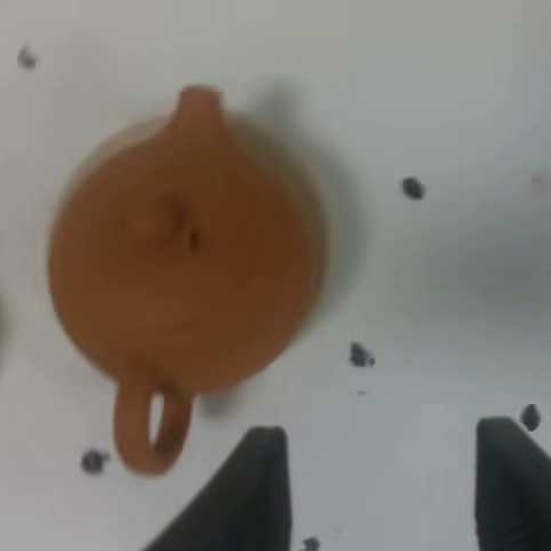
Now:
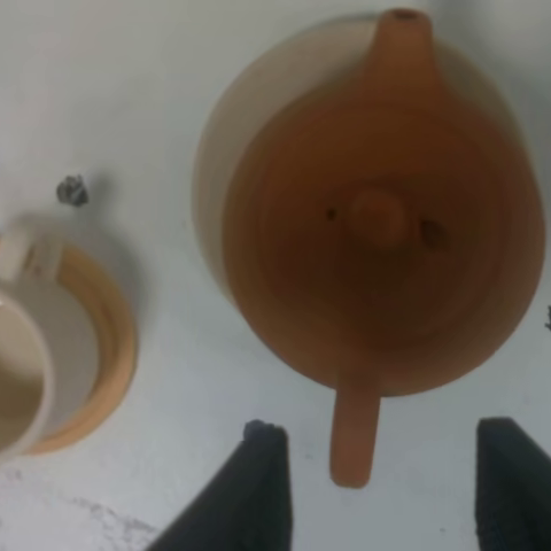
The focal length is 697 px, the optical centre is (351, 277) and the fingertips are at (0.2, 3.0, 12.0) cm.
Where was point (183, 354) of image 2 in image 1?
[31, 387]
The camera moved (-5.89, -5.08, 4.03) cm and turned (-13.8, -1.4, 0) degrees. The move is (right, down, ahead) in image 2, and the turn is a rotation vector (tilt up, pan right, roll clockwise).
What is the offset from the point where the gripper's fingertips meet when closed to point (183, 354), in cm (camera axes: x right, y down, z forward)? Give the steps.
In image 1: (31, 387)
Lens distortion: small
Without the rotation = (31, 387) rotated by (13.8, 1.4, 0) degrees = (54, 218)
Parallax in y = 218 - 354 = -136 px
Pixels from centre = 218 - 277 = -59 px
Depth = (focal length × move down - pixels from centre × move ahead) / parallax = (697 × (-5.08) - (-59) × 4.03) / (-136) = (-3540.76 - (-237.77)) / (-136) = -3302.99 / (-136) = 24.3 cm
Right of the camera = (x - centre x) × depth / focal length = (183 - 351) × 24.3 / 697 = -5.9 cm
Down from the camera = (y - centre y) × depth / focal length = (354 - 277) × 24.3 / 697 = 2.7 cm
Offset = (right, down, depth) - fingertips = (-5.9, 2.7, 24.3) - (0.2, 3.0, 12.0) = (-6.1, -0.3, 12.3) cm
Between the fingers? no
